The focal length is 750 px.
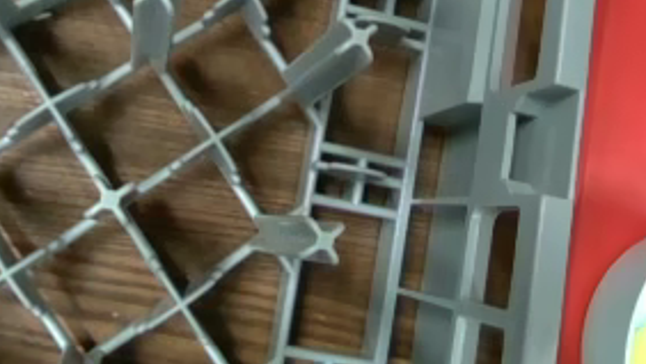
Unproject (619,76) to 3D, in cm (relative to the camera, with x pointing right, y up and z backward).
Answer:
(12.5, 4.5, -31.1)

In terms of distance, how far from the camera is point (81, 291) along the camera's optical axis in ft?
0.830

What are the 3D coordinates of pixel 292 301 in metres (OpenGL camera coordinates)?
(-0.011, -0.040, -0.262)

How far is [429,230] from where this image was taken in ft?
0.915

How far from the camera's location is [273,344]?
10.33 inches

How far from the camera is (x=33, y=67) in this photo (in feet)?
0.783

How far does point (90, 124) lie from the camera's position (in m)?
0.256

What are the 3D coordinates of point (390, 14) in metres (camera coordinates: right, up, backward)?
(0.025, 0.062, -0.272)

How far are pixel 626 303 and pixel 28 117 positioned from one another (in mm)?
209

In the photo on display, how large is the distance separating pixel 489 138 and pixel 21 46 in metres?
0.160

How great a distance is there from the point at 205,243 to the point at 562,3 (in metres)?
0.143

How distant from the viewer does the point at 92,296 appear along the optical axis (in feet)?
0.832

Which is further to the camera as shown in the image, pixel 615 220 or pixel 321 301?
pixel 615 220

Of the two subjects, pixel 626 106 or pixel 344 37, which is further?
pixel 626 106

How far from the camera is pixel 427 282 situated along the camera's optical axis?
273 mm

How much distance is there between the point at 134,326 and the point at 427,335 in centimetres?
9.8

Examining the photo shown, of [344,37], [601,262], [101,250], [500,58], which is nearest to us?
[344,37]

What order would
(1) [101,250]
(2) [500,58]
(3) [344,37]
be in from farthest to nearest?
(1) [101,250] > (2) [500,58] > (3) [344,37]

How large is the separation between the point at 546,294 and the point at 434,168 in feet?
0.317

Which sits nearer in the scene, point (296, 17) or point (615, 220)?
point (296, 17)

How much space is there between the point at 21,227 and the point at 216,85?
82 millimetres

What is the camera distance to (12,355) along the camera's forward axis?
24.7 cm

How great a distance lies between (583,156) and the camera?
12.01 inches
